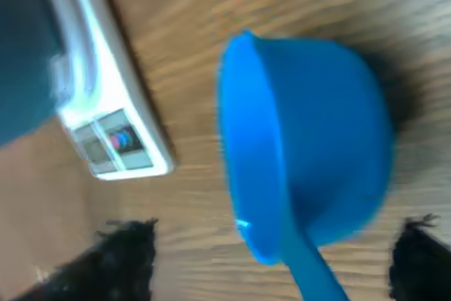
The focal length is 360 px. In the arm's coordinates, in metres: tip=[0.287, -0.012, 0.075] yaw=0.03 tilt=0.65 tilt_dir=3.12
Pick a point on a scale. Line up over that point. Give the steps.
Scale: at (107, 116)
Where the gripper would land: (310, 211)
Gap right in the image ~ -0.235 m
Gap up in the image ~ -0.051 m, ignoring height (the point only appears above the landing spot because of the viewpoint)
Image right, in the arm's axes = (cos(yaw), sin(yaw)) = (cos(0.03), sin(0.03)) = (1.000, 0.030)
Image up, in the arm's axes = (-sin(yaw), cos(yaw)) = (-0.030, 1.000)
Move = gap right * image right + gap up * image up = -0.235 * (1.000, 0.030) + (-0.051) * (-0.030, 1.000) = (-0.233, -0.058) m
Target = tip + move = (0.287, -0.012) + (-0.233, -0.058) = (0.054, -0.070) m
Distance to move = sqrt((-0.233)**2 + (-0.058)**2) = 0.240 m
Lined up to begin with (within 0.02 m)? 0.240 >= 0.02, so no
